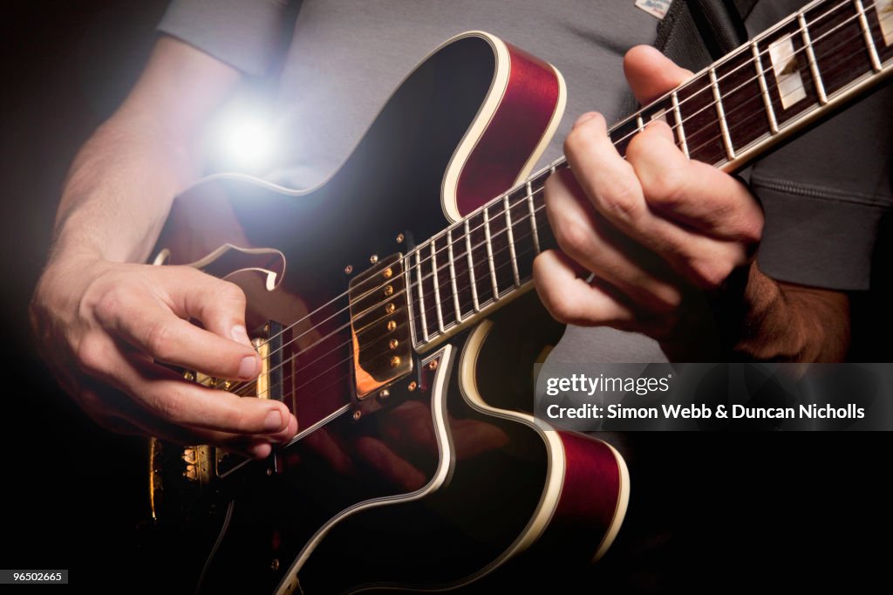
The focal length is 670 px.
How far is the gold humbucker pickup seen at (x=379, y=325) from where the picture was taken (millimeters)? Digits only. 399
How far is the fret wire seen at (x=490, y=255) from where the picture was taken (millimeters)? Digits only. 352
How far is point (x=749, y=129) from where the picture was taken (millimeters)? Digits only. 287
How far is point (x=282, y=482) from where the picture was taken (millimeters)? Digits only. 421
